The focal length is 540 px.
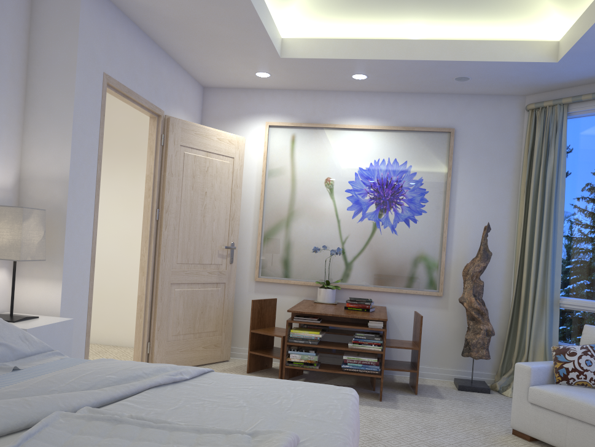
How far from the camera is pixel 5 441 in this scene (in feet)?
4.58

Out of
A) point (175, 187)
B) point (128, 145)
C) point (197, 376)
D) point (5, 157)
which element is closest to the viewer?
point (197, 376)

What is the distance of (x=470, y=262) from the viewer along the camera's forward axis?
14.9 feet

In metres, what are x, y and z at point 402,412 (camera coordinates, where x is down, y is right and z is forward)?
(1.29, 0.72, 3.65)

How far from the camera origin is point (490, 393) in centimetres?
436

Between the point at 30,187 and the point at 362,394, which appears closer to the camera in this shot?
the point at 30,187

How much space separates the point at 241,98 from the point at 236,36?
1.28m

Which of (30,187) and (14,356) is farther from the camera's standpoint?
(30,187)

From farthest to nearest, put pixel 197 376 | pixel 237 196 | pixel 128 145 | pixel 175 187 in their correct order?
pixel 128 145, pixel 237 196, pixel 175 187, pixel 197 376

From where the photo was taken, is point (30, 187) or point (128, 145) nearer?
point (30, 187)

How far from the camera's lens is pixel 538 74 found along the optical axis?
4170 millimetres

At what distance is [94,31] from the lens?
10.6 feet

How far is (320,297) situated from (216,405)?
2.93 metres

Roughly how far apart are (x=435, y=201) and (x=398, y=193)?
0.33 m

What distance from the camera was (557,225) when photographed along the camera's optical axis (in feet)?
14.3

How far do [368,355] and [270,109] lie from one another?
2405mm

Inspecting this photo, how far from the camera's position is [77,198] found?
314 centimetres

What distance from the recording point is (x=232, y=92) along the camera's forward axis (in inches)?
202

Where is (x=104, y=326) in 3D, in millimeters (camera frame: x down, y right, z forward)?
(995, -1867, 5195)

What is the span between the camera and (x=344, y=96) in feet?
16.3

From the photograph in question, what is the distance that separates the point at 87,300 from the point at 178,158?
148cm

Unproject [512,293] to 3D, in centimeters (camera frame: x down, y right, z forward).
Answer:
(60, 184, 465)

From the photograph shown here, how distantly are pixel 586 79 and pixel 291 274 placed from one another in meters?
2.83
